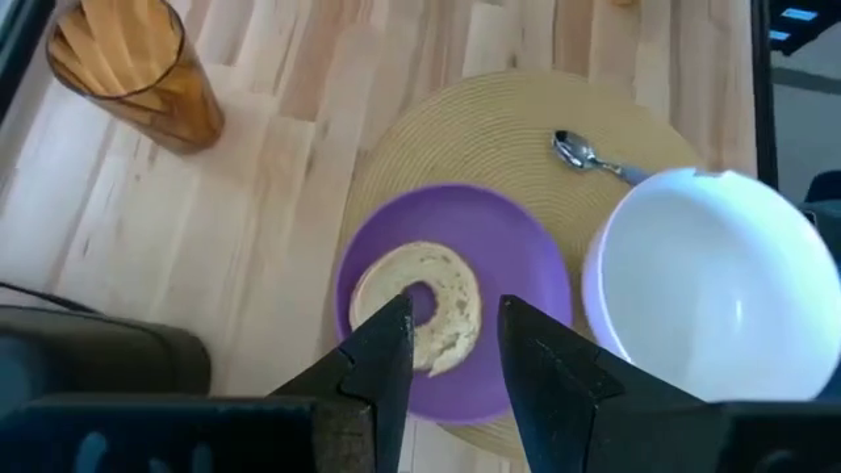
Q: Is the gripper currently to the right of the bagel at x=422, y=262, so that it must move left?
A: yes
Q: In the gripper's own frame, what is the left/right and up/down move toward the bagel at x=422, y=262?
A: left 12 mm / down 83 mm
